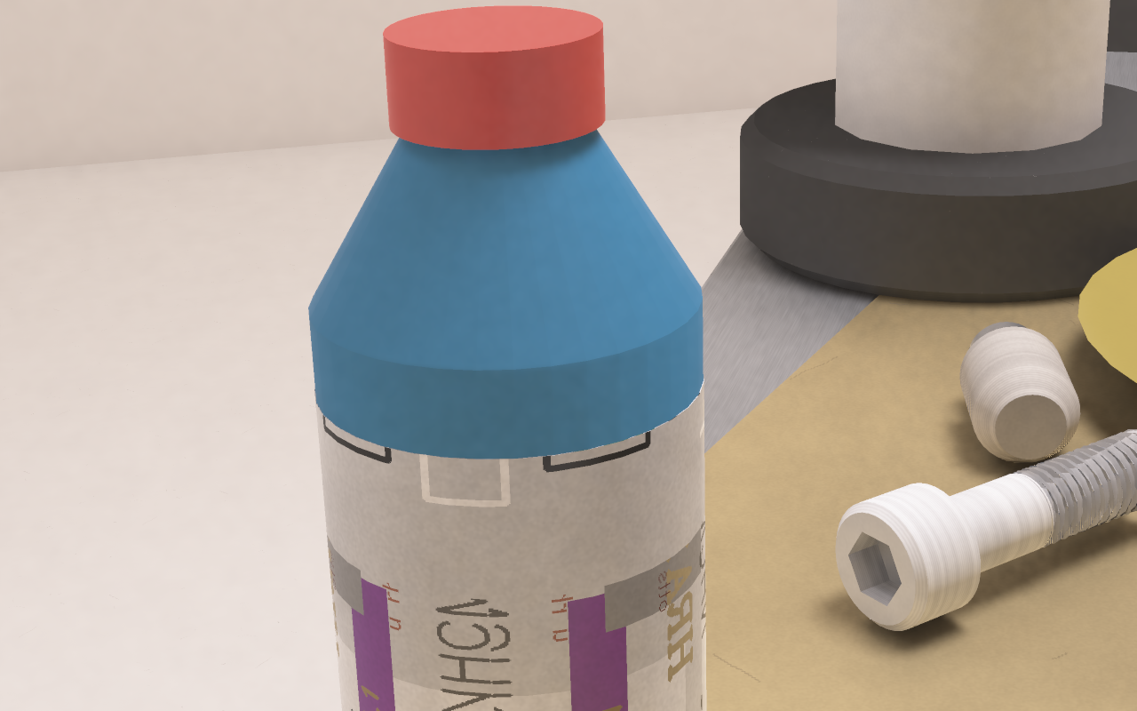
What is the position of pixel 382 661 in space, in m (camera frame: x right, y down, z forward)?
(-0.026, 0.044, 0.281)

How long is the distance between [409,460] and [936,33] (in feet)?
1.015

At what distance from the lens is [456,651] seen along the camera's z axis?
0.273 metres

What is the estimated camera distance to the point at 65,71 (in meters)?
3.026

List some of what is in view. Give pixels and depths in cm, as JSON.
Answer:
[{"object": "bottle", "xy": [510, 394], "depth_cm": 25.8}]

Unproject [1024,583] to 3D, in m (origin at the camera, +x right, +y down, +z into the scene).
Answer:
(0.089, 0.044, 0.384)

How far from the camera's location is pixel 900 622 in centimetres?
36.2

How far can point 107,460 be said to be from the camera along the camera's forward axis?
79.57 inches

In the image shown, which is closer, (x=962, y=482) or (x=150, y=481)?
(x=962, y=482)

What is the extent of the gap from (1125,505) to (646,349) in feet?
0.541

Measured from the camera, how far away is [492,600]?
0.269 metres

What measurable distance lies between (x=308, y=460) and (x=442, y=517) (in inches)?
69.22

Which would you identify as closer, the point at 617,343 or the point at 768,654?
the point at 617,343

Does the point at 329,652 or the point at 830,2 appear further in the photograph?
the point at 830,2

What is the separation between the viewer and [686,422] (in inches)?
10.86

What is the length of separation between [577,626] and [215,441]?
1.825 meters

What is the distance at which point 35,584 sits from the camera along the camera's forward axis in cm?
177.2

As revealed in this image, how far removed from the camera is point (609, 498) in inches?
10.54
